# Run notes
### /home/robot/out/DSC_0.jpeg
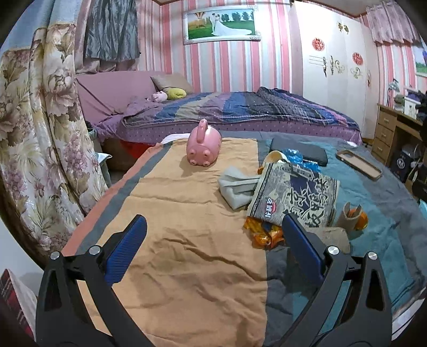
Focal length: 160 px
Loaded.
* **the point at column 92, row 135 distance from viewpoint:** 40.7 in
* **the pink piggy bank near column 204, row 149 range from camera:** 13.0 in
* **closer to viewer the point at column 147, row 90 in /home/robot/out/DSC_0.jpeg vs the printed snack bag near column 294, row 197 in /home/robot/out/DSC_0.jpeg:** the printed snack bag near column 294, row 197 in /home/robot/out/DSC_0.jpeg
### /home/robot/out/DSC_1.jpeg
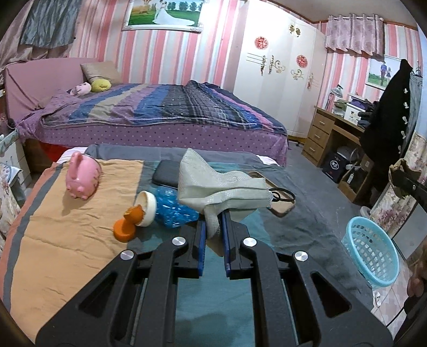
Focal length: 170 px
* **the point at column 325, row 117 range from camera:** 66.6 in
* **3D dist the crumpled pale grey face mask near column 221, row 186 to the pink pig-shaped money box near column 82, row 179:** 11.1 in
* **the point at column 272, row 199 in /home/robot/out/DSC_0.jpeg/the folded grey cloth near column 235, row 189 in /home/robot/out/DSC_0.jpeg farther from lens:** the folded grey cloth near column 235, row 189 in /home/robot/out/DSC_0.jpeg
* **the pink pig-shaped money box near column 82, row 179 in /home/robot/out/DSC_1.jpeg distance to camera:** 9.6 in
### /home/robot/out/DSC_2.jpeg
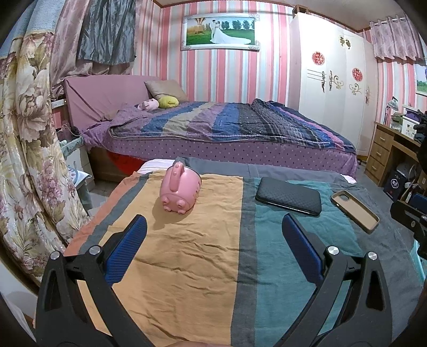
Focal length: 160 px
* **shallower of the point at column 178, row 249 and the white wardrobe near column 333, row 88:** the point at column 178, row 249
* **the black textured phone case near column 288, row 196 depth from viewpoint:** 12.8 in
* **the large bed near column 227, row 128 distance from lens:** 36.5 in
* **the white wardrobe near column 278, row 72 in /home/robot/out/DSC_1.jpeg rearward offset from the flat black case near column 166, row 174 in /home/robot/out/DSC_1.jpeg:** 64.3 in
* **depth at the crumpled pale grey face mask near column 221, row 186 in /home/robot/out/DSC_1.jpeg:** 4.5 in
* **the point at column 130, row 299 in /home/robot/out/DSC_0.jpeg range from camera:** 4.6 in
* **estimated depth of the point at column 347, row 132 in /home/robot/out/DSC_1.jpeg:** 54.5 in
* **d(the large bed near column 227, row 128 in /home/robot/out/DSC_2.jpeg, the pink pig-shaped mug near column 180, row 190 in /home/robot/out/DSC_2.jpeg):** 28.2 in
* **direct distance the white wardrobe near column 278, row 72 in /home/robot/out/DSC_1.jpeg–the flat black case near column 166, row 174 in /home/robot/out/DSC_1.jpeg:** 96.0 in
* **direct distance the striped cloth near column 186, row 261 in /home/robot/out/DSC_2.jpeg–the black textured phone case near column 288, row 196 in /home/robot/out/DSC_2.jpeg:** 9.6 in
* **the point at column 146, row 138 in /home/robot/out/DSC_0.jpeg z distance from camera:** 42.1 in
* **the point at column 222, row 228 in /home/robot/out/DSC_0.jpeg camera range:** 8.0 in
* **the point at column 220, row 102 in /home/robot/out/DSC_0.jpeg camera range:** 45.2 in
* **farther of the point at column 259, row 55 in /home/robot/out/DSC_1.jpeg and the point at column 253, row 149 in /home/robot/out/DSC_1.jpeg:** the point at column 259, row 55 in /home/robot/out/DSC_1.jpeg
